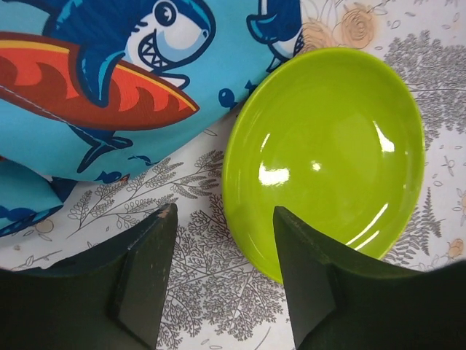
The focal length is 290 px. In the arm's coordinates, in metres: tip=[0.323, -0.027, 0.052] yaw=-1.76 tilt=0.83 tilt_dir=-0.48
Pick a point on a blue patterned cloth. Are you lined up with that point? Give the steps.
Blue patterned cloth: at (112, 83)
Going straight down, the gripper lands at: (220, 209)
Offset right in the picture ≈ -0.053 m
Offset up in the picture ≈ 0.057 m
Picture right, in the arm's axes = (cos(yaw), sin(yaw)) = (cos(-1.76), sin(-1.76)) = (-0.188, -0.982)
Picture up, in the arm's axes = (-sin(yaw), cos(yaw)) = (0.982, -0.188)
Move = offset right × picture right + offset up × picture up = -0.053 × (-0.188, -0.982) + 0.057 × (0.982, -0.188) = (0.066, 0.041) m
Goal = tip + move = (0.323, -0.027) + (0.066, 0.041) = (0.389, 0.014) m
Length of the move = √(0.066² + 0.041²) = 0.078 m
Lined up (within 0.02 m)? 0.078 ≥ 0.02, so no
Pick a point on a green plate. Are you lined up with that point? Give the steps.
Green plate: at (325, 145)
Going straight down, the gripper lands at: (220, 209)
Offset right in the picture ≈ 0.078 m
Offset up in the picture ≈ 0.036 m
Picture right, in the arm's axes = (cos(yaw), sin(yaw)) = (cos(-1.76), sin(-1.76)) = (-0.188, -0.982)
Picture up, in the arm's axes = (-sin(yaw), cos(yaw)) = (0.982, -0.188)
Move = offset right × picture right + offset up × picture up = 0.078 × (-0.188, -0.982) + 0.036 × (0.982, -0.188) = (0.021, -0.083) m
Goal = tip + move = (0.323, -0.027) + (0.021, -0.083) = (0.344, -0.110) m
Length of the move = √(0.021² + (-0.083)²) = 0.086 m
Lined up (within 0.02 m)? 0.086 ≥ 0.02, so no
